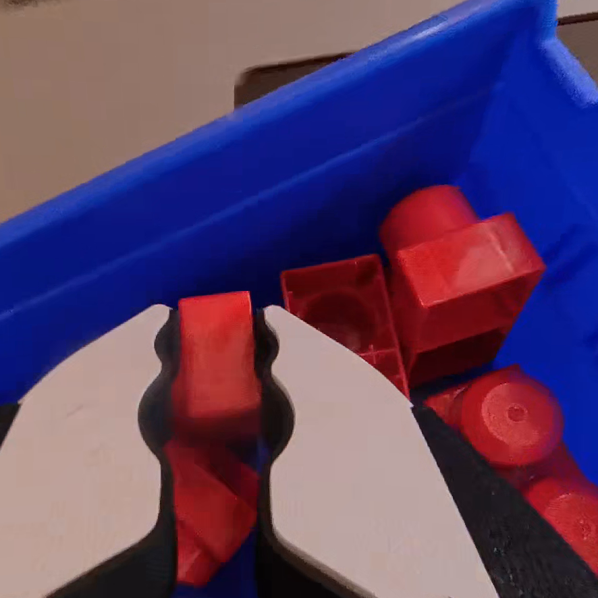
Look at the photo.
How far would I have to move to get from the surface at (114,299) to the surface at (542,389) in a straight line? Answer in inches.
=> 4.9
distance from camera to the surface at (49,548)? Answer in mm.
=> 63
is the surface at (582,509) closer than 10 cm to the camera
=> Nope.
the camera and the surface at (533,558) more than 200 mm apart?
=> Nope.
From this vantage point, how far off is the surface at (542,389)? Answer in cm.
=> 16.2
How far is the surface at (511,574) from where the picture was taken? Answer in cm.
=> 6.9
